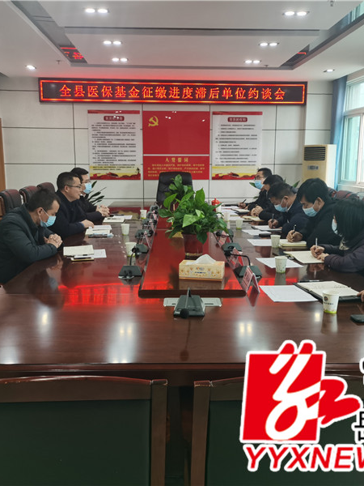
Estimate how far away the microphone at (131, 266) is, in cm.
295.9
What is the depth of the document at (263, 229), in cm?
484.3
